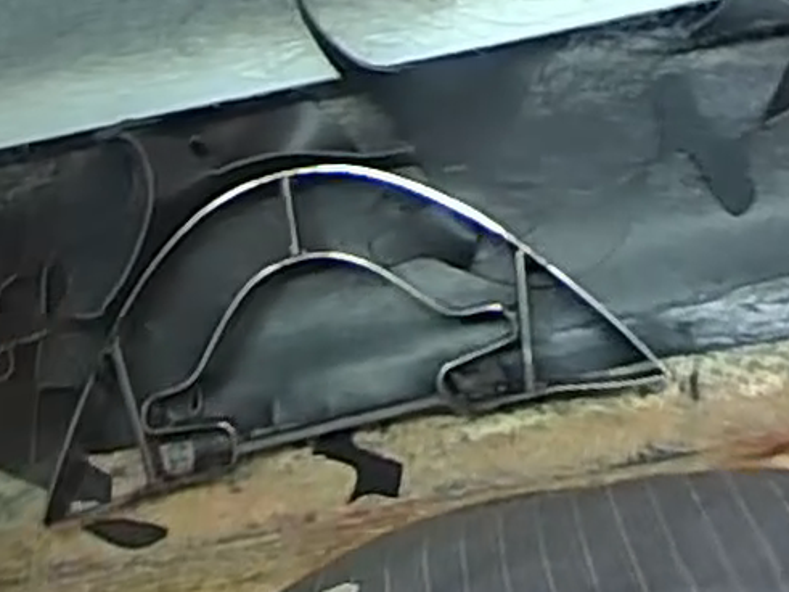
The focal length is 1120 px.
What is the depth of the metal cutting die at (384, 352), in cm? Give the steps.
Endpoints: (48, 503), (661, 360)
Physical size ~ 26.8 cm
Size in pixels = sqrt((661 - 48)**2 + (503 - 360)**2) = 629 px
Depth = focal length * physical size / size in pixels = 1120 * 26.8 / 629 = 47.7 cm
